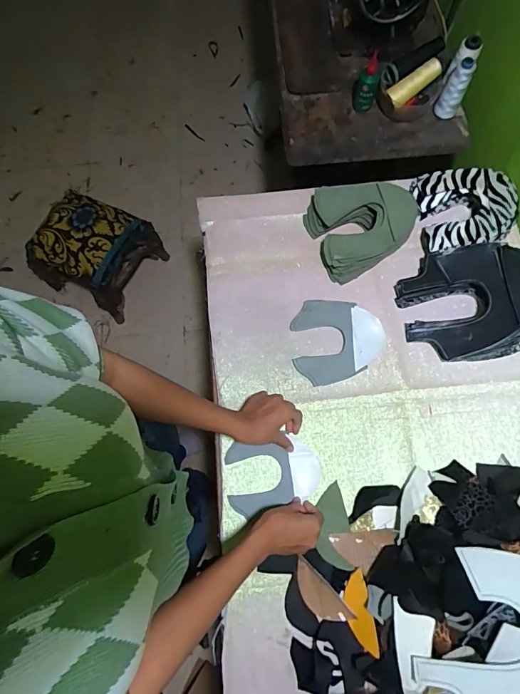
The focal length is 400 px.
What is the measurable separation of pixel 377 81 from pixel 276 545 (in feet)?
2.968

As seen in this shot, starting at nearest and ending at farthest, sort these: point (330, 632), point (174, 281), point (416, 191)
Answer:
point (330, 632) < point (416, 191) < point (174, 281)

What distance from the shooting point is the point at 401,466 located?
65.1 cm

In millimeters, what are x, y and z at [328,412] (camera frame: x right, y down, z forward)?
(118, 114, 691)

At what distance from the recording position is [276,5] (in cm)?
95.0

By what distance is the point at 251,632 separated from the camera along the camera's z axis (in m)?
0.598

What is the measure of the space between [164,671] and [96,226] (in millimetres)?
1201

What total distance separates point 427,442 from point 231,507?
0.341 m

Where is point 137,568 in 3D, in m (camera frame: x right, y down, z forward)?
(-0.085, 0.155, 0.278)

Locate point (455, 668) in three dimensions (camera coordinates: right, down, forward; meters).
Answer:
(0.246, 0.404, 0.500)

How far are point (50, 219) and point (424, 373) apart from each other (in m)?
1.214

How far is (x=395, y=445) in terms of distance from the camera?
66.4cm

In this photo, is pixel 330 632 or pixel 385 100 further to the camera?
pixel 385 100

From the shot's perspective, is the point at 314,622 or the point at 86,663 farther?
the point at 314,622

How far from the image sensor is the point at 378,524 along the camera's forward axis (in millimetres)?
615

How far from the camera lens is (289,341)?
0.726m

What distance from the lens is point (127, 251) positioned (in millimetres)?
1459

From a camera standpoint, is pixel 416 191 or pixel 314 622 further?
pixel 416 191

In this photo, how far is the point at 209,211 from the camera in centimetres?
81.4

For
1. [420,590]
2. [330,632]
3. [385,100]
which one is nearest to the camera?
[420,590]

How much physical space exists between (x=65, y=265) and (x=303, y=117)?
85.6 cm

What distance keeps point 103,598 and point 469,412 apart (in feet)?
2.064

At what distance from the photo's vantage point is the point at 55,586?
0.748ft
